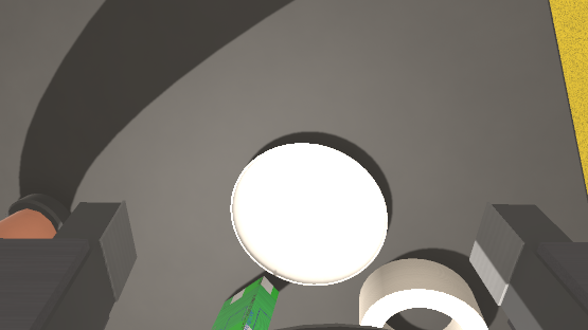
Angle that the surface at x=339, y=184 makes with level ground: 0 deg
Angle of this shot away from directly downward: 22 deg
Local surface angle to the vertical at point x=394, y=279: 0 deg
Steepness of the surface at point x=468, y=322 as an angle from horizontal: 0 deg
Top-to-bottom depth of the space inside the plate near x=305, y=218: 0.013 meters
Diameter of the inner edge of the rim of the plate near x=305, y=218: 0.153 meters
